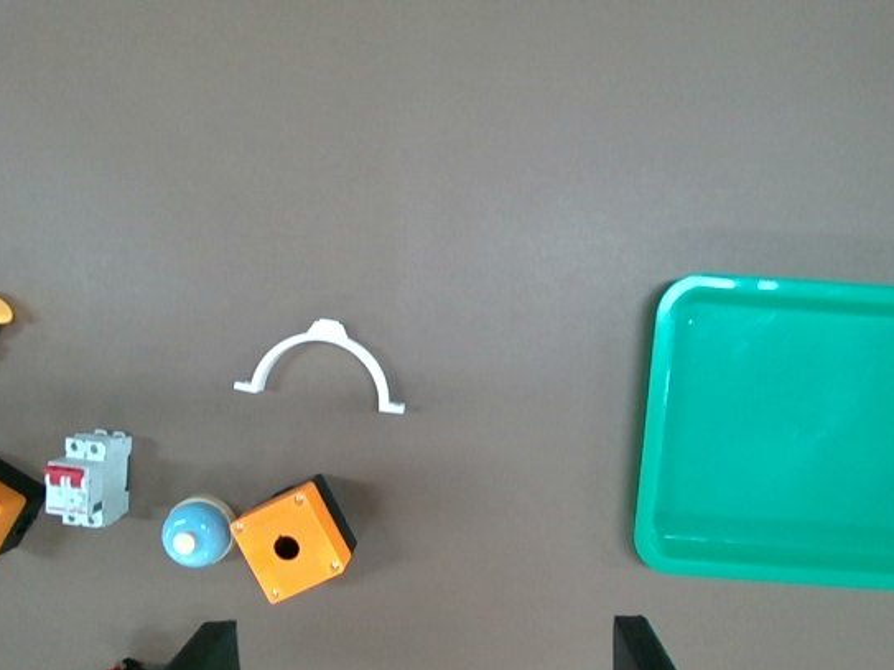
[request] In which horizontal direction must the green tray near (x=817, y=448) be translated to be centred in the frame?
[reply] left
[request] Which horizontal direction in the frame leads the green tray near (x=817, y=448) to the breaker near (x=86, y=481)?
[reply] left
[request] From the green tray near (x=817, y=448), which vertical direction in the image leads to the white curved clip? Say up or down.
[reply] up
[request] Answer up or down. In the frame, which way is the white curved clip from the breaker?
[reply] up
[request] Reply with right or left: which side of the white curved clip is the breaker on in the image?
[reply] left
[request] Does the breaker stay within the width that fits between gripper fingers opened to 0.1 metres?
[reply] yes
